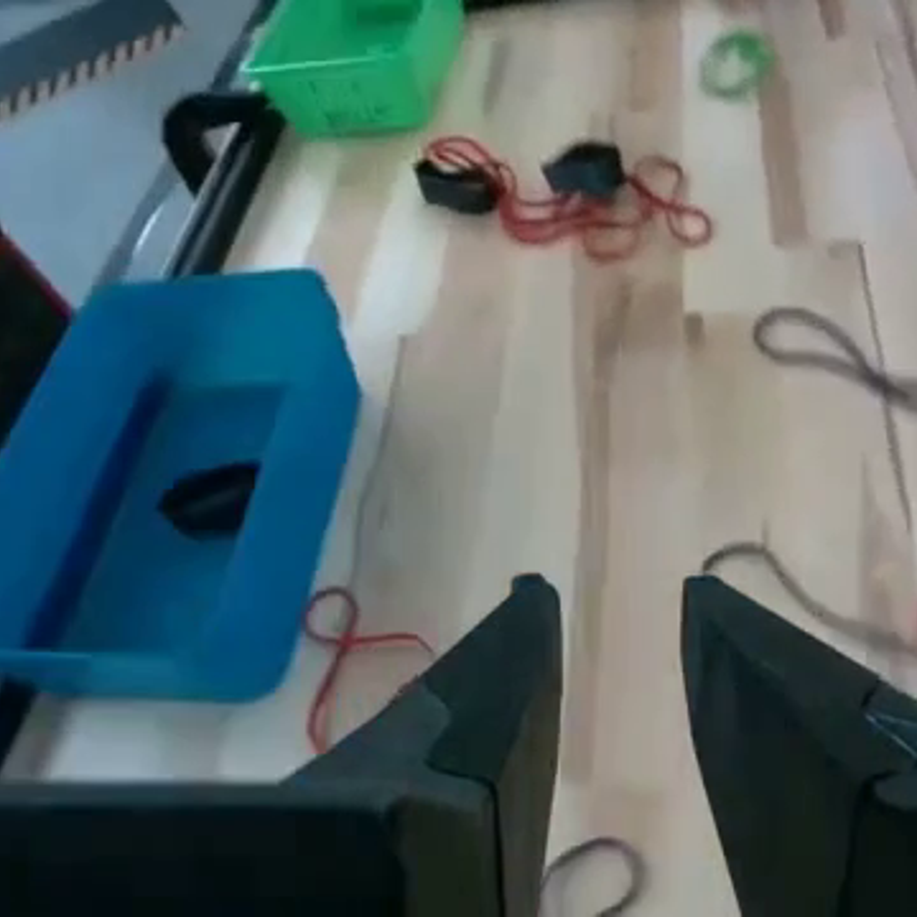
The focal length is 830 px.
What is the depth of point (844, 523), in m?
0.324
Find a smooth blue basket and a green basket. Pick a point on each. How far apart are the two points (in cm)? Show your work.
Smooth blue basket: pixel (77, 599), depth ≈ 36.5 cm
Green basket: pixel (362, 72), depth ≈ 49.5 cm
Gap across the image ≈ 31.3 cm
Depth gap = 49.5 − 36.5 = 13.0 cm
Distance = √(gap across the image² + depth gap²) = √(31.3² + 13.0²) = 33.9 cm
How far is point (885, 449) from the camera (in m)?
0.339
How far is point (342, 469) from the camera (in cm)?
38.1
